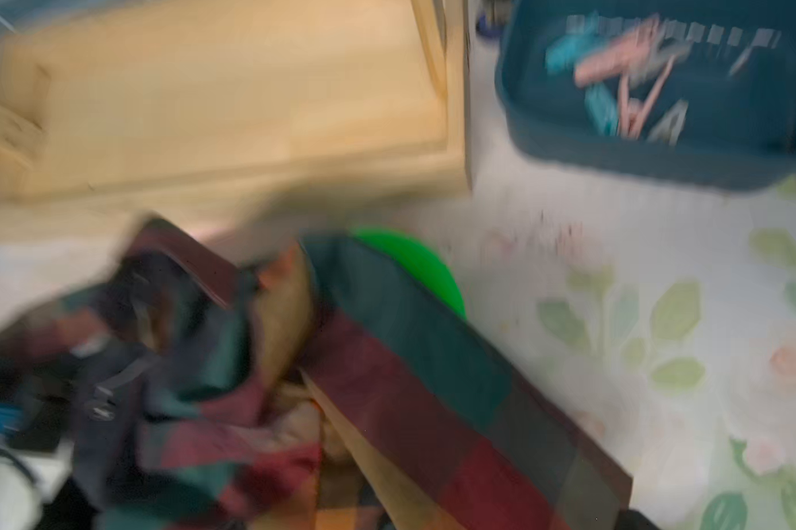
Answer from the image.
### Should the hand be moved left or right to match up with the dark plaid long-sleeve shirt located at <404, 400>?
Going by the photo, left.

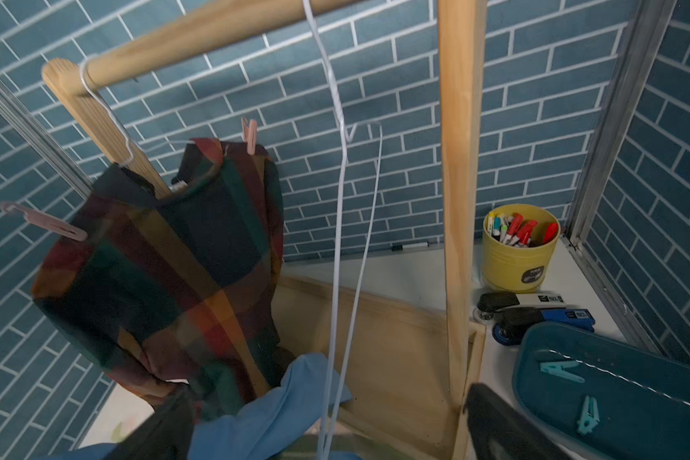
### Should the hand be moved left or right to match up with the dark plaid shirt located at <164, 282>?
Going by the photo, left.

